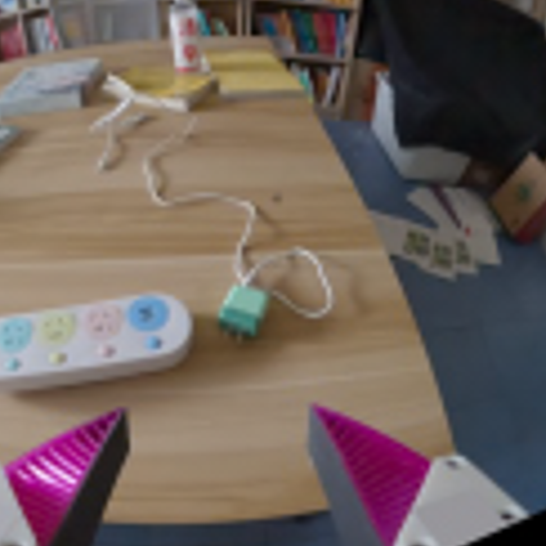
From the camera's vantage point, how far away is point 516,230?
65.39 inches

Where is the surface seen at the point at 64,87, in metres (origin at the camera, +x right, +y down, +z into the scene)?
(-0.420, -0.392, 0.664)

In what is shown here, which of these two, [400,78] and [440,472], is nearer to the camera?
[440,472]

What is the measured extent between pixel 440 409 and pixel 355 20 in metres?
2.15

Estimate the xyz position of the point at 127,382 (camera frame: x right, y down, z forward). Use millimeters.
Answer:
(-135, 106, 345)

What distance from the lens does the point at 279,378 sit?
1.219ft

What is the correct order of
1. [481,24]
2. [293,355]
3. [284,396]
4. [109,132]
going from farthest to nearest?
[481,24] > [109,132] > [293,355] > [284,396]

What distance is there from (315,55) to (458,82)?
835 mm

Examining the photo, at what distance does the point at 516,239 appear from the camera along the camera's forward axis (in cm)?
169.9

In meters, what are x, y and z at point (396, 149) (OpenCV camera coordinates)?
(0.676, -0.644, 1.953)

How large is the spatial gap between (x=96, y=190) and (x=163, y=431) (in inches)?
14.51

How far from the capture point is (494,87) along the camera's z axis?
1648 millimetres

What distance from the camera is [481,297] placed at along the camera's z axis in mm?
1465

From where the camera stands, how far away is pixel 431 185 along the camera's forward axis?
75.87 inches

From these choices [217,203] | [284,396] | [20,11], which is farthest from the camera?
[20,11]

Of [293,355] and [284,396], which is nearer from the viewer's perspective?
[284,396]

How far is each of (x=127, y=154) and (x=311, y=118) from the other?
1.183 feet

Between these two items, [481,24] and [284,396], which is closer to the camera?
[284,396]

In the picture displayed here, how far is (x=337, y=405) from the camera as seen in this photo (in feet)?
1.18

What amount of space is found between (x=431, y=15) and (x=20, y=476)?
7.419 ft

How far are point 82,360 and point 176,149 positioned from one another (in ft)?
1.33

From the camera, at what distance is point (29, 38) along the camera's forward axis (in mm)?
1588

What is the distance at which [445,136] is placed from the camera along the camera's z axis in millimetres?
1708
